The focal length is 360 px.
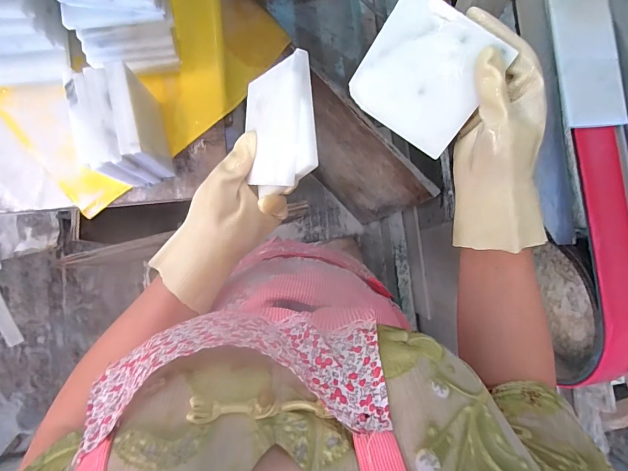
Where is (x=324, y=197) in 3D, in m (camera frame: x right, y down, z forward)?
(0.038, -0.134, 1.259)

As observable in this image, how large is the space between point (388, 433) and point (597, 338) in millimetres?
540

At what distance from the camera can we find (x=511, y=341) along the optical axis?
29.9 centimetres

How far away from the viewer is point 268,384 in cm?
20.7

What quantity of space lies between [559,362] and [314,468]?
2.499 ft

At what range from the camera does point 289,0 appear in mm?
1315

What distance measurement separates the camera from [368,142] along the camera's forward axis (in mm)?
724

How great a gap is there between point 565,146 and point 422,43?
1.255 ft

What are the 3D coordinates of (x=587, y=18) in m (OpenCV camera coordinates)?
(0.429, -0.339, 0.529)

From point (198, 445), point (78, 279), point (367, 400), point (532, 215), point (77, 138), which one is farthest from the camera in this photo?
point (78, 279)

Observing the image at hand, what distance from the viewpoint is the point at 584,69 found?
0.526m

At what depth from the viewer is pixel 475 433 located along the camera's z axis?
0.608 feet

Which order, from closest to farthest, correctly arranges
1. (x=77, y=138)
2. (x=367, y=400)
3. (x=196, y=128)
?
(x=367, y=400) → (x=77, y=138) → (x=196, y=128)

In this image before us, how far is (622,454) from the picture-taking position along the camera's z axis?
3.824 ft

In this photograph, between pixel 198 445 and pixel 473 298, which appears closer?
pixel 198 445

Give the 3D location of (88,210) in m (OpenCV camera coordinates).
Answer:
(-0.279, -0.032, 0.456)

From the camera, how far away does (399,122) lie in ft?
1.001

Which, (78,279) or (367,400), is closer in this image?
(367,400)

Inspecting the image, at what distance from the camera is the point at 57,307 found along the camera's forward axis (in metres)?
1.199

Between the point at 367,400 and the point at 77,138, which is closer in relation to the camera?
the point at 367,400

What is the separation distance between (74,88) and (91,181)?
12.6 centimetres

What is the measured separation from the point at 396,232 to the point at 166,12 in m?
0.843

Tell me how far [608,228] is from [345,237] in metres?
0.781
